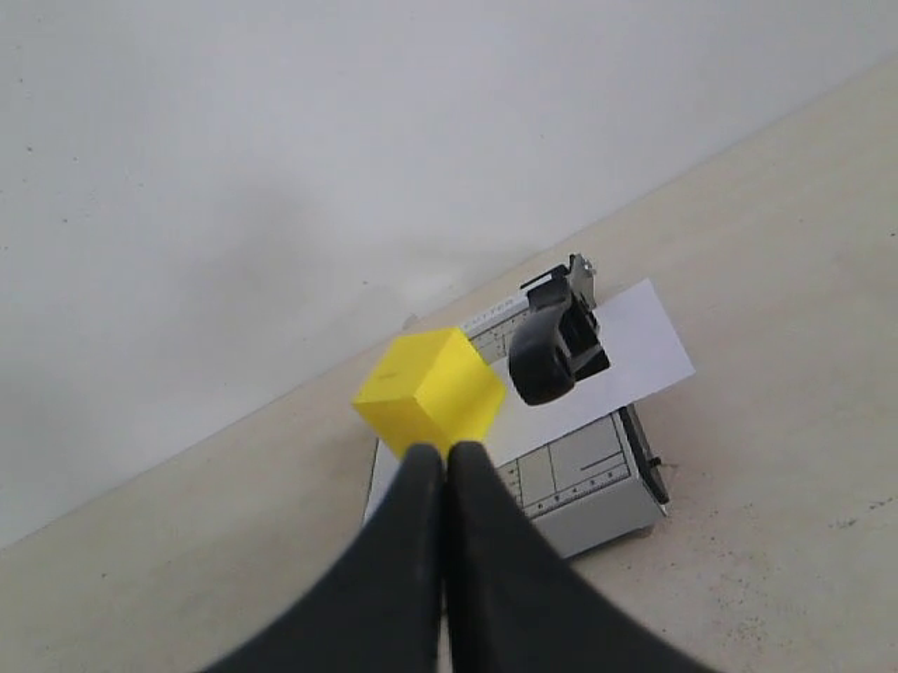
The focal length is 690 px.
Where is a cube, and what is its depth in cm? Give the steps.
Pixel: (431, 391)
Endpoints: (382, 438), (479, 355)
Size in pixels = √((479 − 382)² + (438 − 355)²) = 128 px
Actual size ≈ 8.0 cm
Distance from the camera = focal length × actual size ÷ size in pixels = 690 × 8.0 ÷ 128 = 43.1 cm
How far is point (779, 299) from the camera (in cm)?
43.2
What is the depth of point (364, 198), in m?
0.642
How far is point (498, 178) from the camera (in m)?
0.632
